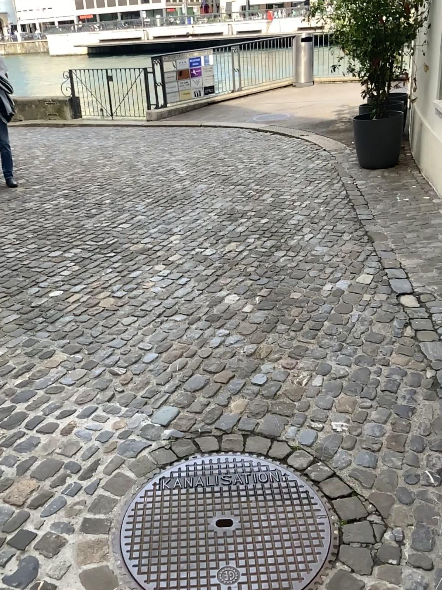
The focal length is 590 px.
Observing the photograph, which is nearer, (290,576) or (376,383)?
(290,576)

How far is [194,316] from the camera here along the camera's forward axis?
11.2 ft

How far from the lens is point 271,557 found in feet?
5.96

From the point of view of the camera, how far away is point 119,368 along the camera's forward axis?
9.48 ft

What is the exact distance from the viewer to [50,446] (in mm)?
2352

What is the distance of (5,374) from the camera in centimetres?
290

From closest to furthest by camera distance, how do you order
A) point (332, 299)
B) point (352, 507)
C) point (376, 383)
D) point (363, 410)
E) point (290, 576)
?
1. point (290, 576)
2. point (352, 507)
3. point (363, 410)
4. point (376, 383)
5. point (332, 299)

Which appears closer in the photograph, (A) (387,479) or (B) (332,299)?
(A) (387,479)

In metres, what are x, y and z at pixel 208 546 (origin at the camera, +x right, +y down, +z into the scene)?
(-0.04, 0.80, 1.87)

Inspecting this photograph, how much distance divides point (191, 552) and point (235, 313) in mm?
1736

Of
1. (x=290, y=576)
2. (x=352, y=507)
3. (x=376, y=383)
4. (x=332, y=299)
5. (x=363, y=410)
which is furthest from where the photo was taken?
(x=332, y=299)

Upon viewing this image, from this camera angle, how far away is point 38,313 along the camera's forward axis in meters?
3.54

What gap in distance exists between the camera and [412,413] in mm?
2468

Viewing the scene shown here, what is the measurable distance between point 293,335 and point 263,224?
6.45ft

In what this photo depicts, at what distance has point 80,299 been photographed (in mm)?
3701

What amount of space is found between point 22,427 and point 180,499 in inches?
32.7

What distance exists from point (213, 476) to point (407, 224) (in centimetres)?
326

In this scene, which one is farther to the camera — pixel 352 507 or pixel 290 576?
pixel 352 507

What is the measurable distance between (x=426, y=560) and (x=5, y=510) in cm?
139

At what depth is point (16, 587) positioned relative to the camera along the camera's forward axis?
68.2 inches

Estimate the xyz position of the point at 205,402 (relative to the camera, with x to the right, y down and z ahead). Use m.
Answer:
(-0.07, 0.47, 2.61)

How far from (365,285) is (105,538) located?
2375 mm

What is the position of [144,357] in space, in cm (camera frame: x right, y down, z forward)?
(-39, 32, 298)
